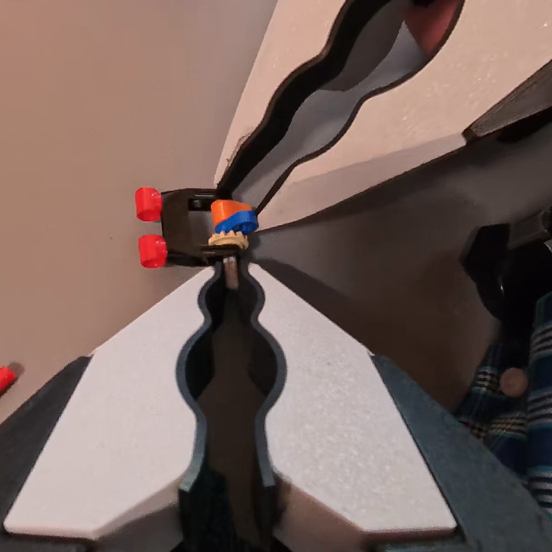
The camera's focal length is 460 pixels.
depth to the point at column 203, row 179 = 16 cm
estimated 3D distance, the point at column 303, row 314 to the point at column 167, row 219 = 6 cm
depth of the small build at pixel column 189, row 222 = 14 cm
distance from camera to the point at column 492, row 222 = 19 cm
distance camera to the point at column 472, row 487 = 7 cm
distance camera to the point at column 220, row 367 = 15 cm
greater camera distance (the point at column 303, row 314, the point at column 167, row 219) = the point at column 167, row 219
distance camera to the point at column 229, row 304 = 13 cm
